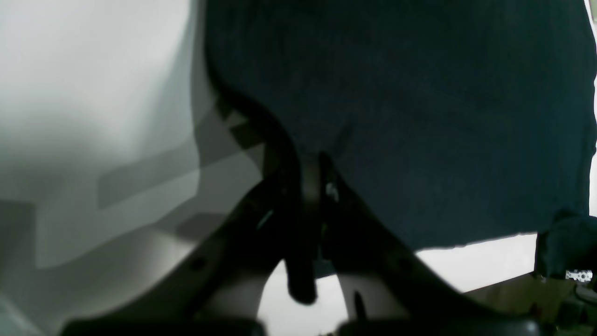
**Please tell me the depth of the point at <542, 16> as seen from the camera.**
Maybe 8.0 in.

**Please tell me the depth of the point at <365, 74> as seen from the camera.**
Maybe 5.8 in.

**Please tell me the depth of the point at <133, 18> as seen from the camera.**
Maybe 3.9 in.

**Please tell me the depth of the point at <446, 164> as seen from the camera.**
Maybe 6.8 in.

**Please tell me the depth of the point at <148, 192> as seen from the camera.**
Maybe 4.2 in.

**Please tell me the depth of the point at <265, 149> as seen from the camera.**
Maybe 4.8 in.

